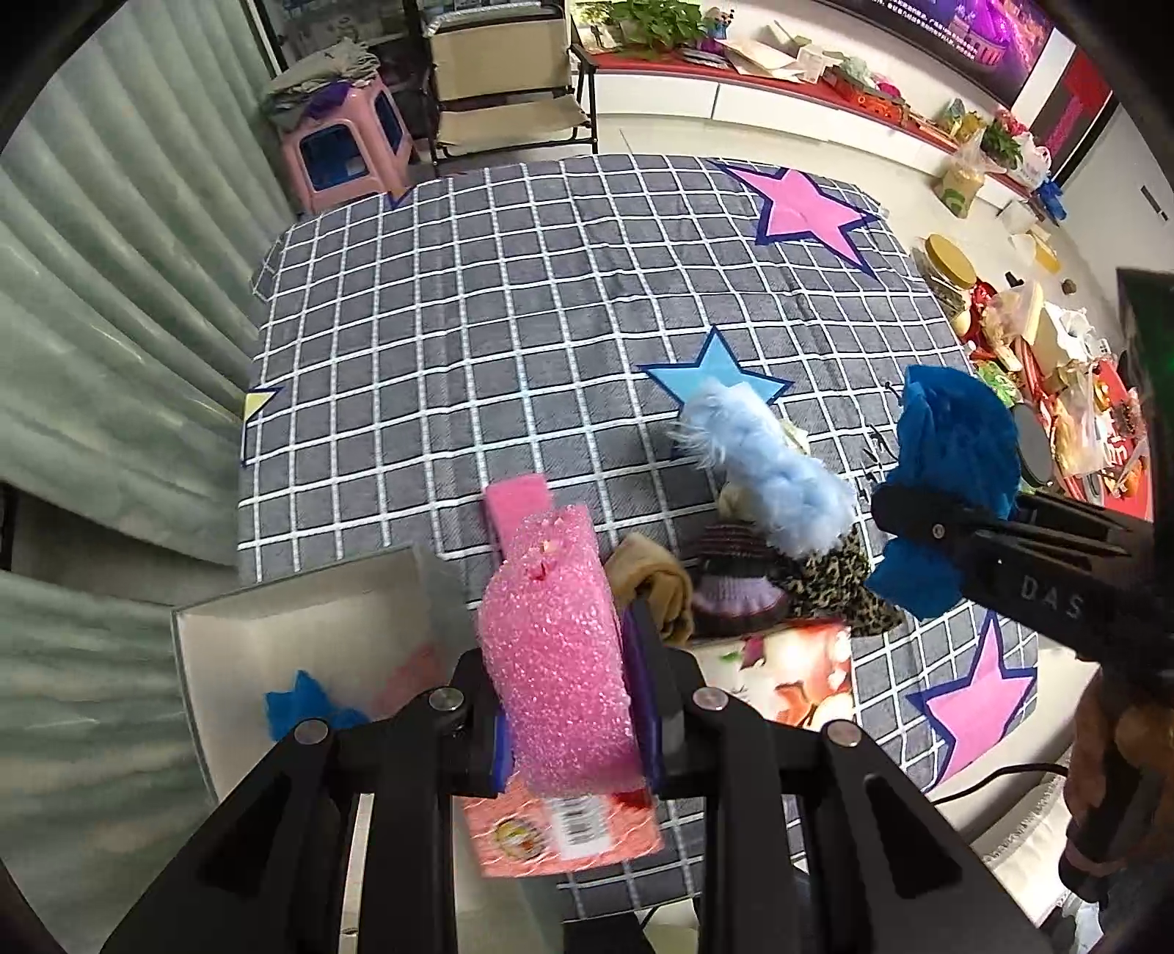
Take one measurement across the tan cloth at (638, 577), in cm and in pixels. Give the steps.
Actual size ≈ 6.5 cm
Edge pixels: (608, 557), (693, 613)
Apparent size = √((693 - 608)² + (613 - 557)²) = 102 px
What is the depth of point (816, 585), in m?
0.285
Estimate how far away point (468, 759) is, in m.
0.067
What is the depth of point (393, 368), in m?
0.358
